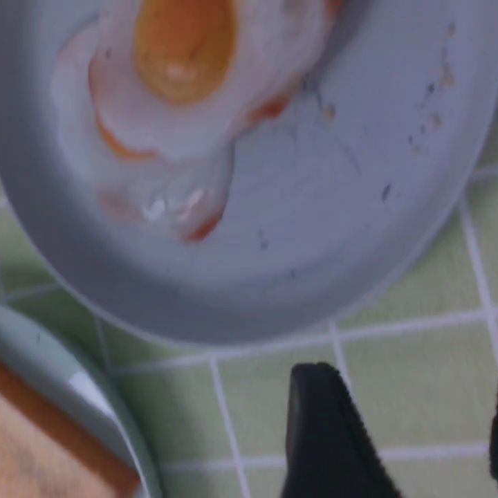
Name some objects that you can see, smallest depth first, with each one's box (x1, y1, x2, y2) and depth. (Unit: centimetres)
- fried egg: [89, 0, 342, 160]; 22.3 cm
- fried egg: [50, 25, 234, 242]; 23.7 cm

